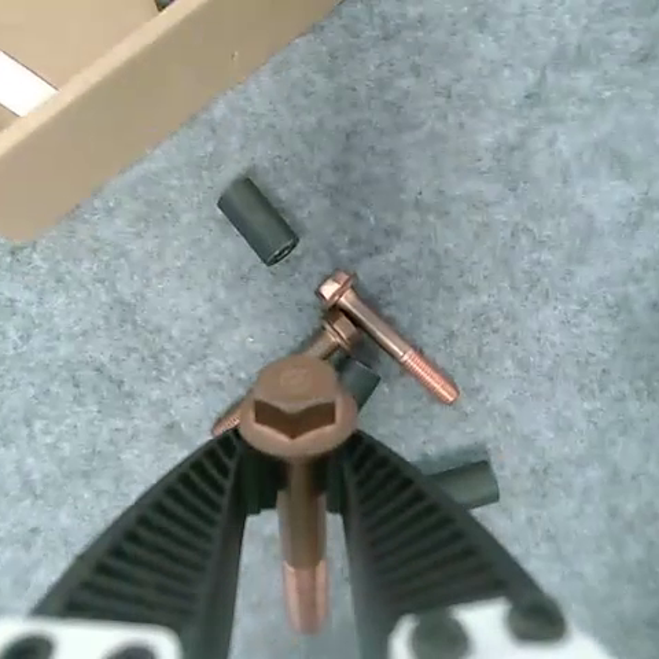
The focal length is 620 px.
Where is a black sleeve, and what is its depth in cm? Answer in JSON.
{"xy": [257, 224], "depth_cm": 25.3}
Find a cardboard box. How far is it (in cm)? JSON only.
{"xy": [100, 116], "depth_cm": 21.8}
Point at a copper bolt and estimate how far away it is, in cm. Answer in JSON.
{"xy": [298, 419], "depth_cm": 12.3}
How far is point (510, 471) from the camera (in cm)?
26.7
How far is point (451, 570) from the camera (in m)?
0.083
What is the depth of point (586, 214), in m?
0.273
